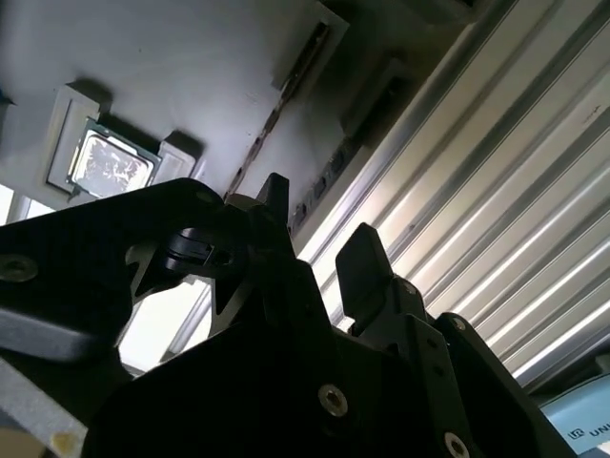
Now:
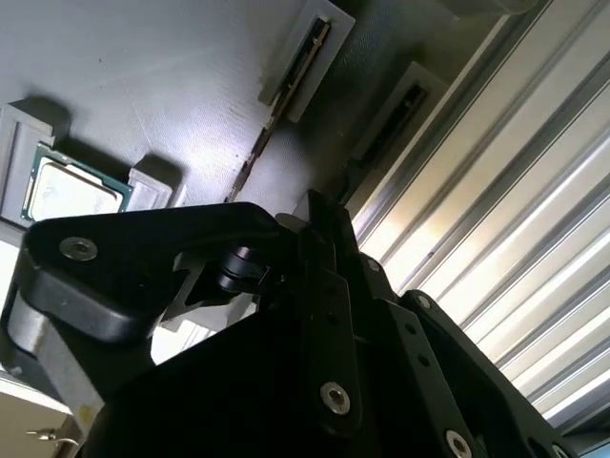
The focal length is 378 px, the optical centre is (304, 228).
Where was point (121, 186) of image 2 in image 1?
[152, 156]
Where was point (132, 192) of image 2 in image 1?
[162, 161]
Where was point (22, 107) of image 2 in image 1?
[75, 87]
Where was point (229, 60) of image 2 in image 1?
[246, 53]
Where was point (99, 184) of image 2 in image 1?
[134, 154]
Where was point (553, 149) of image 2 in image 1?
[515, 133]
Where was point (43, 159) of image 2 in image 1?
[89, 132]
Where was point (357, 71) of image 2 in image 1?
[352, 64]
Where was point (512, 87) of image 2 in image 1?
[480, 80]
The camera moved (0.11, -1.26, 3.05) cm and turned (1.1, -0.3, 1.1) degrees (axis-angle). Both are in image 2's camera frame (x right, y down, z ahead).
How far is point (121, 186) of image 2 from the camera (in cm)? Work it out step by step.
Match in image 1: (152, 156)
Lens distortion: small
With the camera's turn undone = (152, 156) rotated by (-1.1, 0.3, -1.1) degrees = (154, 167)
Shift in x = 154 - 121 = 33 px
Pixels from centre = 154 - 304 = -150 px
Depth = (focal length · move right - pixels from centre · move ahead) / shift = (378 · 0.11 - (-150) · 3.05) / 33 = (41.58 - (-457.5)) / 33 = 499.08 / 33 = 15.1 cm
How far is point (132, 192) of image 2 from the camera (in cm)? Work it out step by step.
Match in image 1: (162, 161)
Lens distortion: small
With the camera's turn undone = (162, 161) rotated by (-1.1, 0.3, -1.1) degrees = (164, 171)
Shift in x = 164 - 132 = 32 px
Pixels from centre = 164 - 304 = -140 px
Depth = (focal length · move right - pixels from centre · move ahead) / shift = (378 · 0.11 - (-140) · 3.05) / 32 = (41.58 - (-427)) / 32 = 468.58 / 32 = 14.6 cm
